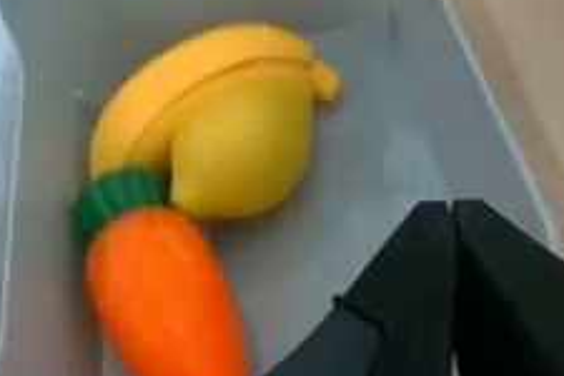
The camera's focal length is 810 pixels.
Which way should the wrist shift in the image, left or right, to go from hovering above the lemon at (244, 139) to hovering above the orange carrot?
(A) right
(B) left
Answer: B
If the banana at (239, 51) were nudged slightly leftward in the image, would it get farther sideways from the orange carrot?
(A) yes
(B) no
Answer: B
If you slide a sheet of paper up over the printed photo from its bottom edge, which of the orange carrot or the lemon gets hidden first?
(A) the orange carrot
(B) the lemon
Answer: A
